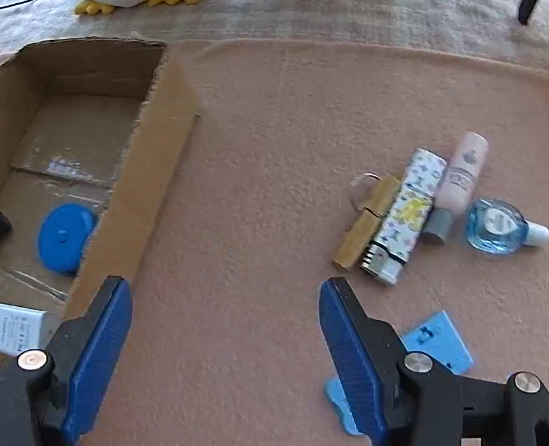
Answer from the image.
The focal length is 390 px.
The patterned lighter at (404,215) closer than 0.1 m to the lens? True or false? false
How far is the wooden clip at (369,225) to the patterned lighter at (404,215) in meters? 0.02 m
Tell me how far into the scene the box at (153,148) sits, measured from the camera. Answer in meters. 0.22 m
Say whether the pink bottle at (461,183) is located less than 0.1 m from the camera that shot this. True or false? false
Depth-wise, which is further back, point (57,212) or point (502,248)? point (57,212)
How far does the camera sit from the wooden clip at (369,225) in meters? 0.21 m
